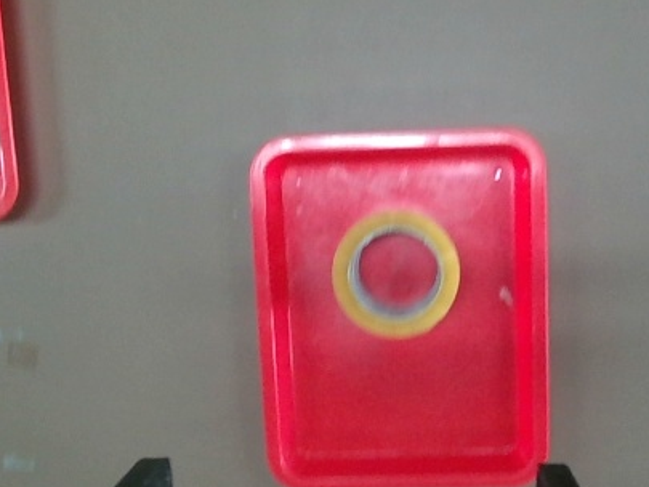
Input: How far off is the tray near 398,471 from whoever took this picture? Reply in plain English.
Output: 23.2 in from the camera.
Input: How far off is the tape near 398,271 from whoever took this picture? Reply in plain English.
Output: 23.1 in from the camera.
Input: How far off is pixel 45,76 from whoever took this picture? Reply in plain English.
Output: 24.6 in from the camera.
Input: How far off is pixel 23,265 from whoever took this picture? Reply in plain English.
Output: 25.4 in from the camera.
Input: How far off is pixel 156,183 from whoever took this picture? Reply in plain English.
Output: 24.3 in from the camera.
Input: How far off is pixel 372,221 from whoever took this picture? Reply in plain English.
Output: 22.5 in from the camera.
